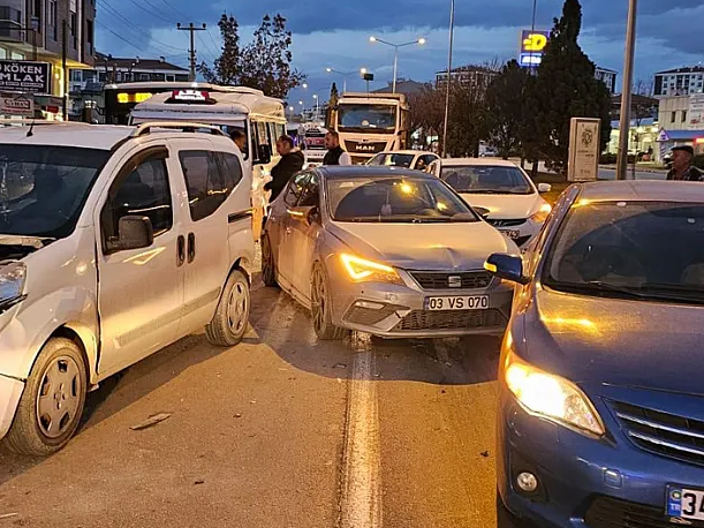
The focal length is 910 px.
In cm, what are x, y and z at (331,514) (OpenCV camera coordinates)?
(-10, 120, 433)

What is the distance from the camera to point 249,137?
59.4ft

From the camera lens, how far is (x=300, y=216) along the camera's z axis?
8993mm

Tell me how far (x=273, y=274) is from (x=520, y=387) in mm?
7264

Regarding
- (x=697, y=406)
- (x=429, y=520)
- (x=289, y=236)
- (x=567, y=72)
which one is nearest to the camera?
(x=697, y=406)

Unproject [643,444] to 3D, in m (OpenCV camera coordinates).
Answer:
(1.10, 0.68, 3.45)

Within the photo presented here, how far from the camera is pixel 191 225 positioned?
672 centimetres

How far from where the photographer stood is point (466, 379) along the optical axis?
6939mm

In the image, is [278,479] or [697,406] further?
[278,479]

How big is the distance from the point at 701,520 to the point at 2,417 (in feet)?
10.6

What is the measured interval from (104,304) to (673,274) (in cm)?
323

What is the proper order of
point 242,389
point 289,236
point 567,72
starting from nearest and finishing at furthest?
1. point 242,389
2. point 289,236
3. point 567,72

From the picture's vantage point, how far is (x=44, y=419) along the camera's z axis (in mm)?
4833

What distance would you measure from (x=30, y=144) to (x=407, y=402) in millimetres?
3077

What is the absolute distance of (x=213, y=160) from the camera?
7.51 m

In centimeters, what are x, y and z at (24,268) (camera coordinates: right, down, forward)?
(-173, 2, 473)

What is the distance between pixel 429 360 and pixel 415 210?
178 cm

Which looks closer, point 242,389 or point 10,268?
point 10,268

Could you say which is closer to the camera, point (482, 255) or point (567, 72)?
point (482, 255)

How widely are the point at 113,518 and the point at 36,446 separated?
2.78 feet

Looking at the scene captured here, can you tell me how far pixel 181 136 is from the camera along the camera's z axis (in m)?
7.00

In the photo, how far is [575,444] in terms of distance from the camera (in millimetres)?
3529

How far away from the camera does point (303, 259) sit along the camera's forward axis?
28.3ft
